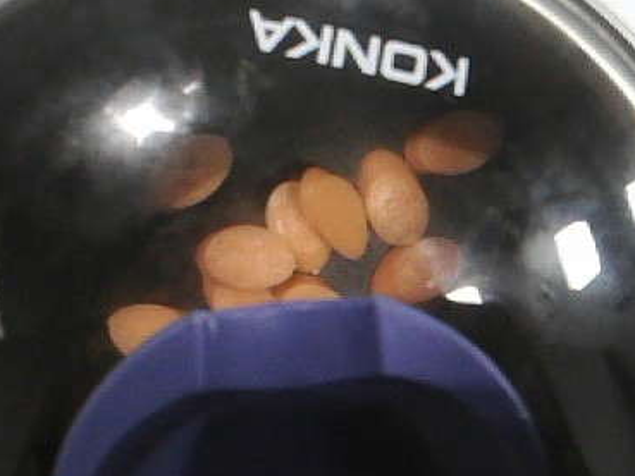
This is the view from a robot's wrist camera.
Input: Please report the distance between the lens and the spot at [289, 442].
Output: The spot at [289, 442] is at a depth of 3.8 inches.
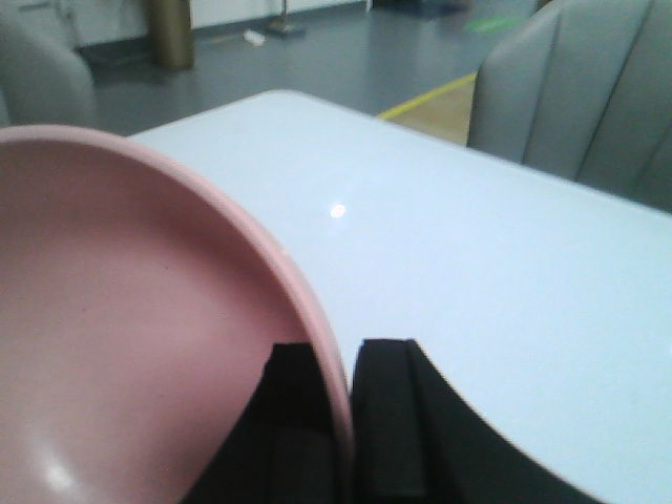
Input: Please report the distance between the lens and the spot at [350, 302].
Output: The spot at [350, 302] is at a depth of 17.3 inches.
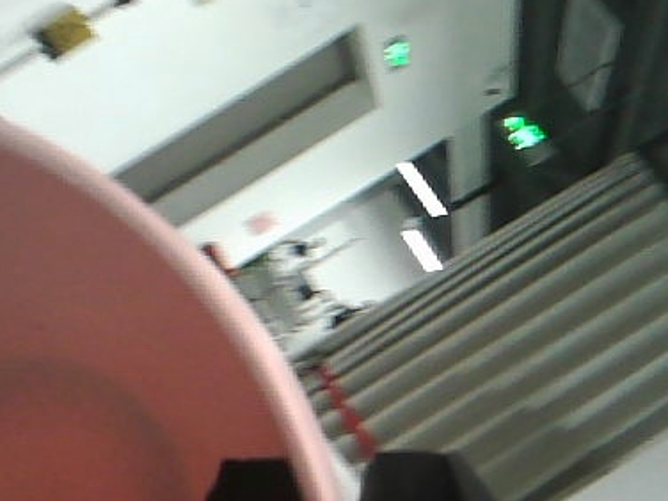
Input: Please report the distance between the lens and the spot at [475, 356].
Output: The spot at [475, 356] is at a depth of 123.7 inches.
